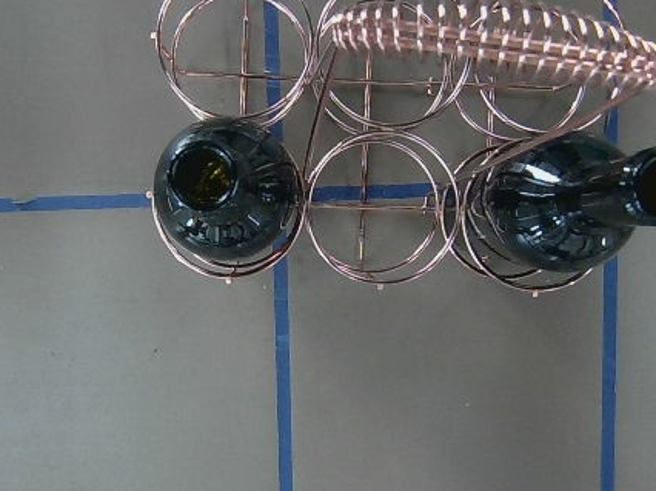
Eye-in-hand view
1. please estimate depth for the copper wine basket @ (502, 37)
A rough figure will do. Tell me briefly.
About 19 cm from the camera.
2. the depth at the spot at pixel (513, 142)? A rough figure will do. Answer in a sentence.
The depth is 50 cm.
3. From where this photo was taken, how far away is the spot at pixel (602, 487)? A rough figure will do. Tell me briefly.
Depth: 53 cm.
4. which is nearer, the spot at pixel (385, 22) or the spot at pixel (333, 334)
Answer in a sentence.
It's the spot at pixel (385, 22).
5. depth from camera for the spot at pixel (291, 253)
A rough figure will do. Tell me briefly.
Roughly 51 cm from the viewpoint.
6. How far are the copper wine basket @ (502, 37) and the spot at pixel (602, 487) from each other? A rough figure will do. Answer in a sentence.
It's about 45 cm.
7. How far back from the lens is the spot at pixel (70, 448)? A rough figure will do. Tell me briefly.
51 cm.
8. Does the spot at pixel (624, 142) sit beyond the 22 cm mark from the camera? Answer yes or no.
Yes
